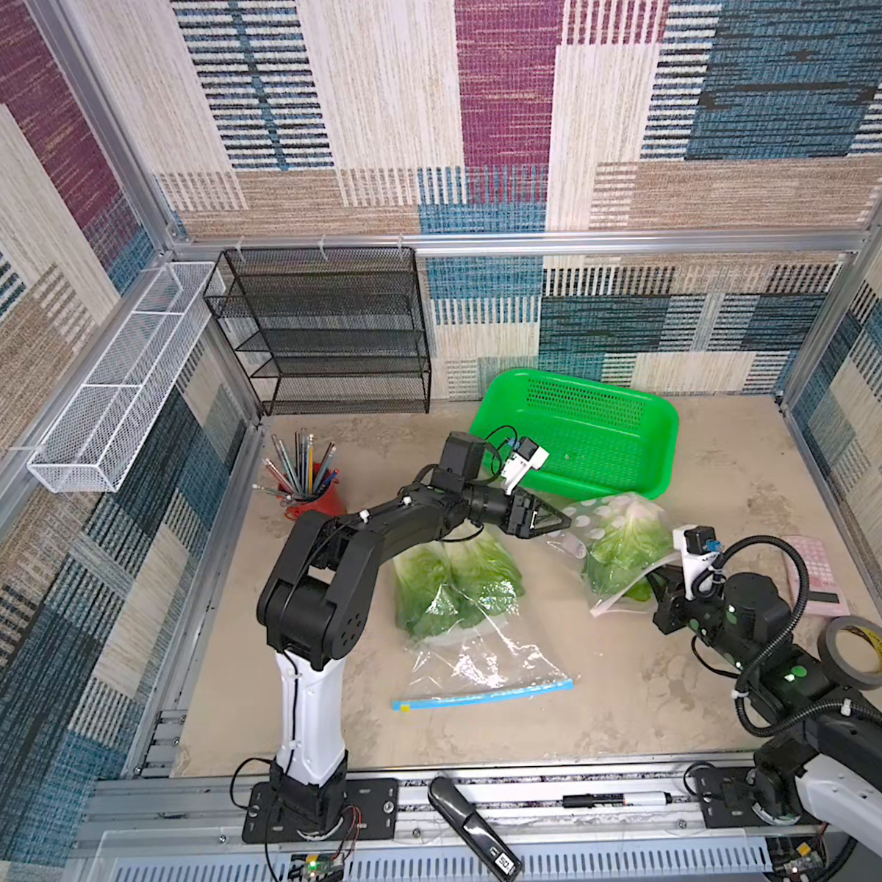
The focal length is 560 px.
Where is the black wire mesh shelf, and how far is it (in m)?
(314, 331), 1.114 m
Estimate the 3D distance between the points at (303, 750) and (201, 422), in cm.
69.0
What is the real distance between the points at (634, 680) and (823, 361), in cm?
75.7
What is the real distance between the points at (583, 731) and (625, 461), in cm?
51.4
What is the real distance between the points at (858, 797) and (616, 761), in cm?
31.3
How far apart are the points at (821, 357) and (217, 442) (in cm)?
124.0
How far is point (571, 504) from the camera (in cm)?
90.1
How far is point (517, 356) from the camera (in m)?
1.176
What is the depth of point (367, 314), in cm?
109.6
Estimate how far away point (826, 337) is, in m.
1.113
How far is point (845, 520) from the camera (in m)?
1.079
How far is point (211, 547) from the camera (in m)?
1.068
